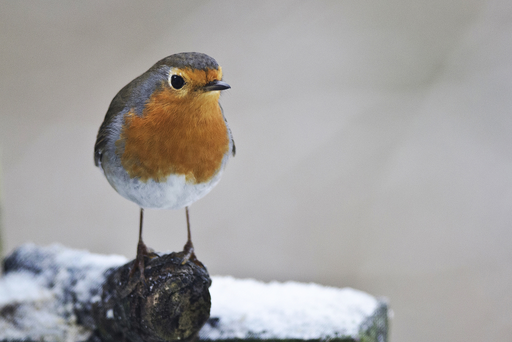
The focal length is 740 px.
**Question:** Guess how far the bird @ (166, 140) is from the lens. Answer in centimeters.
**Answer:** 37.6 centimeters

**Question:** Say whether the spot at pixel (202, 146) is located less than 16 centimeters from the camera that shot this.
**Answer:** no

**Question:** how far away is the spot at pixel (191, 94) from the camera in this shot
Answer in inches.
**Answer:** 14.5 inches

